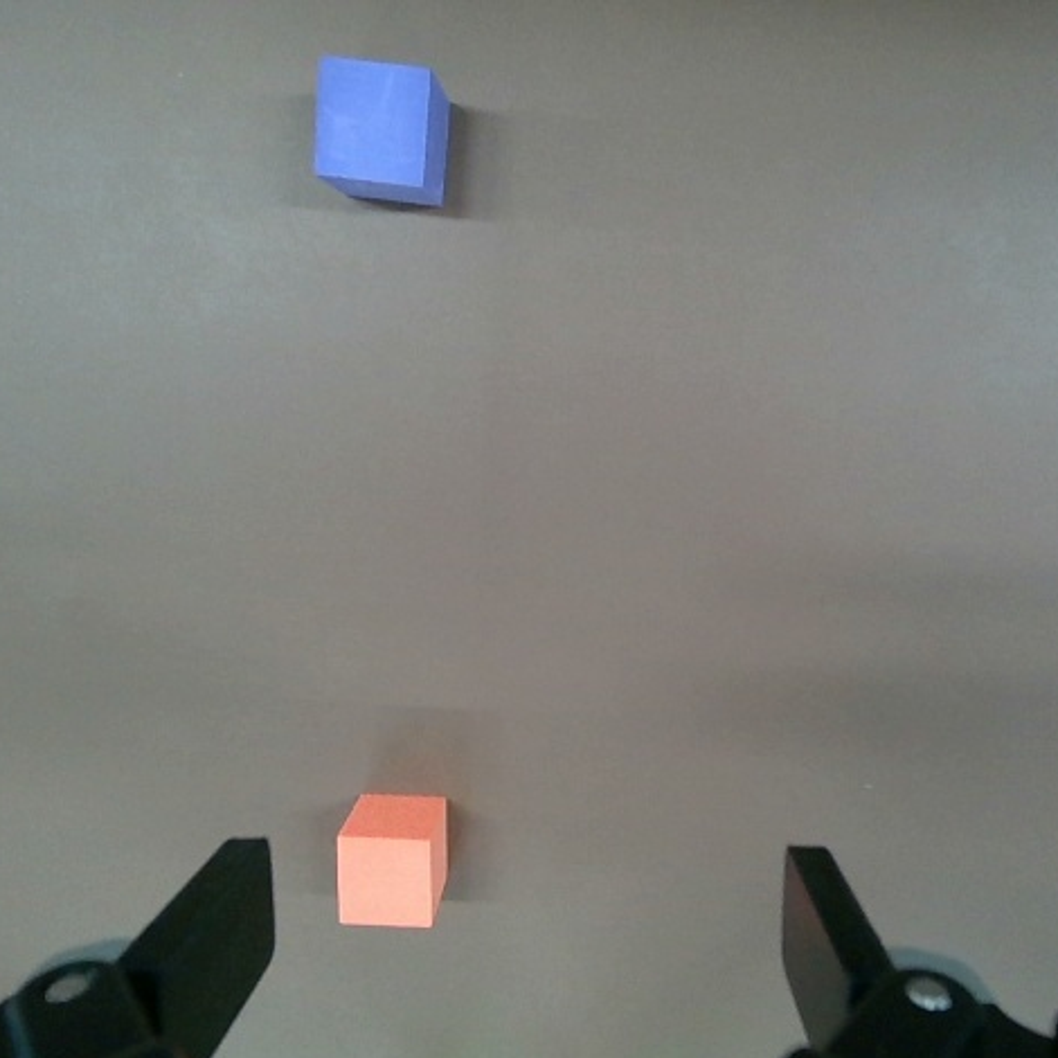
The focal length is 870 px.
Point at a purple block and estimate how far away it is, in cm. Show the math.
Location: (381, 129)
Edges: (313, 127), (448, 136)
Size in pixels = √((448 - 313)² + (136 - 127)²) = 135 px
True size ≈ 7.3 cm
Distance from the camera = focal length · true size / size in pixels = 870 · 7.3 / 135 = 47.0 cm
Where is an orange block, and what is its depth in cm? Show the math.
Location: (395, 861)
Edges: (390, 925), (394, 795)
Size in pixels = √((394 - 390)² + (925 - 795)²) = 130 px
True size ≈ 8.3 cm
Distance from the camera = focal length · true size / size in pixels = 870 · 8.3 / 130 = 55.5 cm
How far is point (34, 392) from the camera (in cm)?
54.4
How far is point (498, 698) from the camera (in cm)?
58.7
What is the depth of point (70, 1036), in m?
0.097
